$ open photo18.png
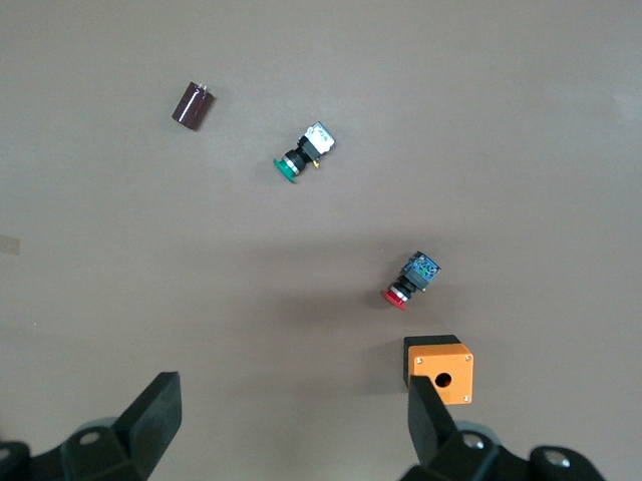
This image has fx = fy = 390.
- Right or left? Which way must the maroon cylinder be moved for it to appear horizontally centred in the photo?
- Right.
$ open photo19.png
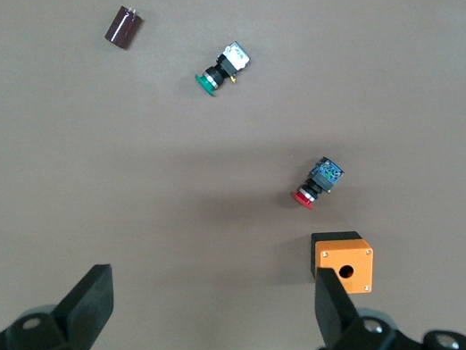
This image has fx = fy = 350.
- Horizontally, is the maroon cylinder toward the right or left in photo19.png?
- Left.
